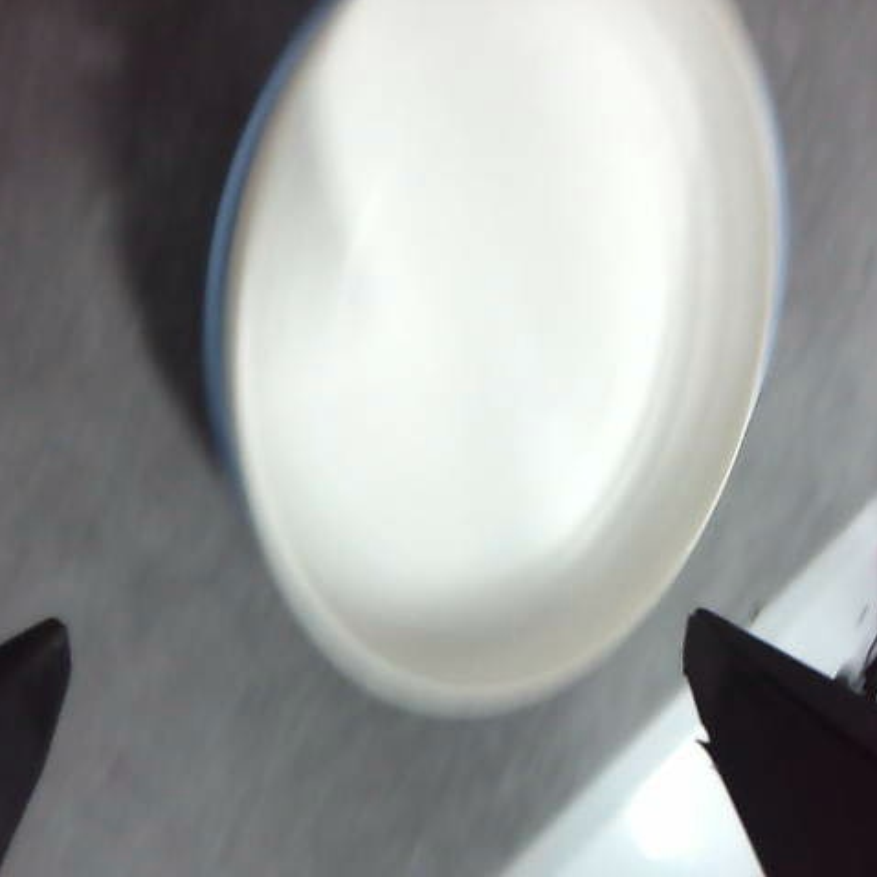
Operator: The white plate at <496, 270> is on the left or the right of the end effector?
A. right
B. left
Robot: A. right
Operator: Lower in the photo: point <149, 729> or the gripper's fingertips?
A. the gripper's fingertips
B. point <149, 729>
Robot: B. point <149, 729>
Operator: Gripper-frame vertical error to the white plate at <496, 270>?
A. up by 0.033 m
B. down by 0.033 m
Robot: A. up by 0.033 m
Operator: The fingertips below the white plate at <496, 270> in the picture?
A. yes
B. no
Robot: A. yes
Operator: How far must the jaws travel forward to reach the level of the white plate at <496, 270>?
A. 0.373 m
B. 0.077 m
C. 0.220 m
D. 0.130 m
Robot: D. 0.130 m
